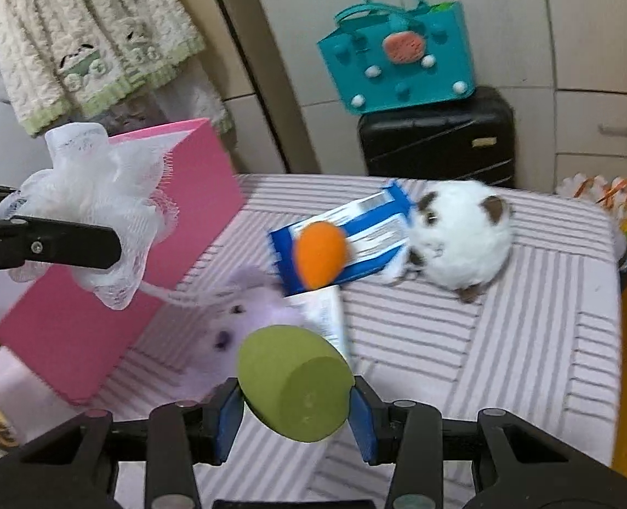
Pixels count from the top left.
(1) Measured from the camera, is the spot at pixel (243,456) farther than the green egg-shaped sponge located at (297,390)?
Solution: Yes
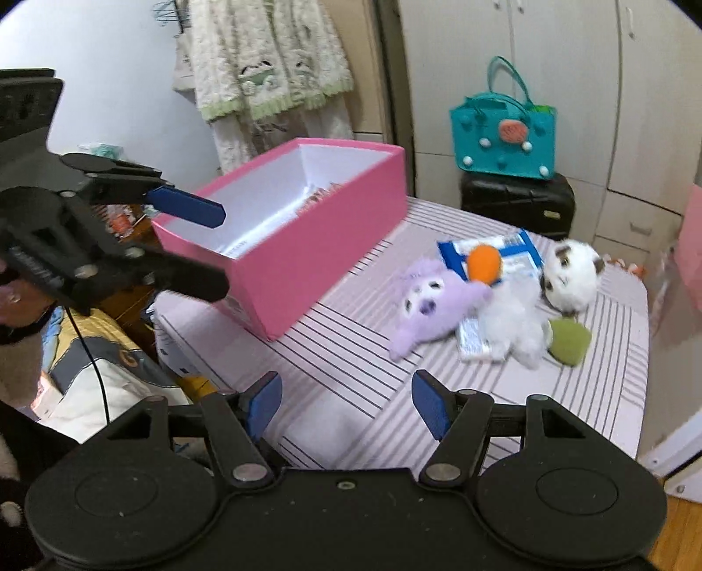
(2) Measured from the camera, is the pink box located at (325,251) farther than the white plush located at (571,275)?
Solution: Yes
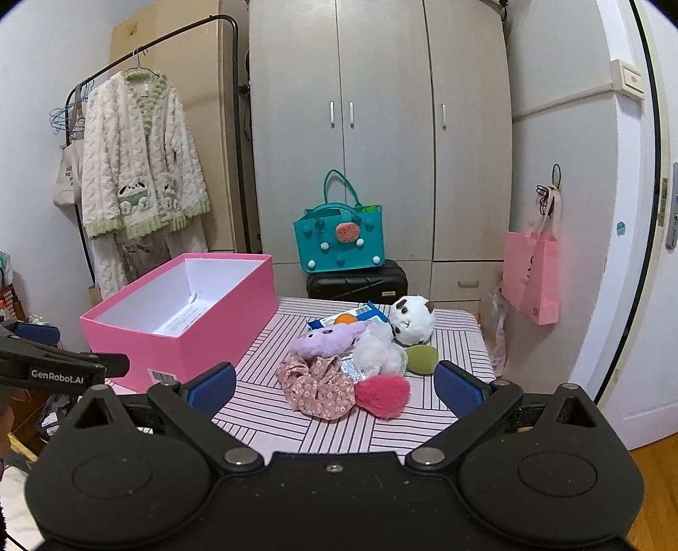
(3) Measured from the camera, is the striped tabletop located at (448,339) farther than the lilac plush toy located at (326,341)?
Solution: Yes
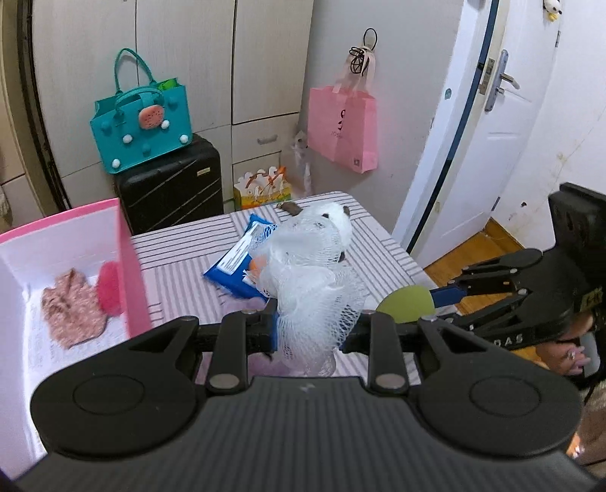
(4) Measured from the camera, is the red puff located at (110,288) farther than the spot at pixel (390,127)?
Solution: No
